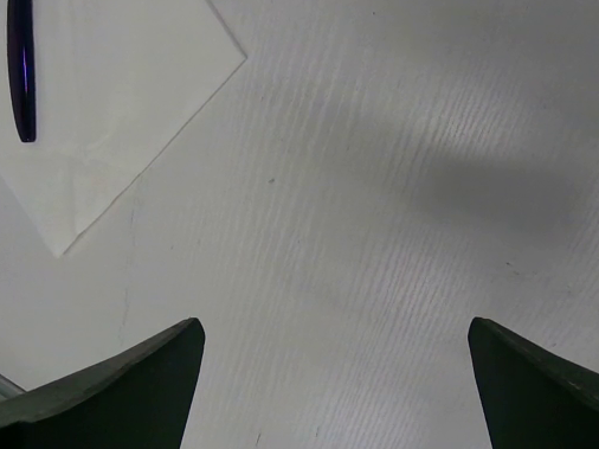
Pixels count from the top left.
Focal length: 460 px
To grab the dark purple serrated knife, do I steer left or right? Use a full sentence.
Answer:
Relative to the gripper, the dark purple serrated knife is on the left.
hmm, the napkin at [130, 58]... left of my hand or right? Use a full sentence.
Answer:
Aligning the TCP with the napkin requires a shift to the left.
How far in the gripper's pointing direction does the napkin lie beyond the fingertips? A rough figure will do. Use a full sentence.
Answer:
Along the gripper's pointing direction, the napkin lies ahead of the fingertips by 7in.
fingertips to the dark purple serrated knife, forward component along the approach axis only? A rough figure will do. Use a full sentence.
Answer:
Projected onto the approach axis, the distance from the fingertips to the dark purple serrated knife comes to 8in.
